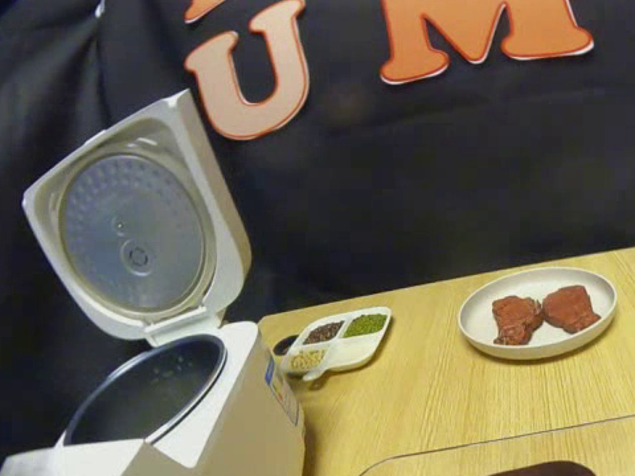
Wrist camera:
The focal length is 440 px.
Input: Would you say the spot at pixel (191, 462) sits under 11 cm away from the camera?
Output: nope
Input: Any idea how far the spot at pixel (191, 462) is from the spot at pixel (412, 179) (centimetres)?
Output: ~66.4 cm
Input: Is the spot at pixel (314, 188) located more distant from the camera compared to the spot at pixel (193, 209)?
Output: yep
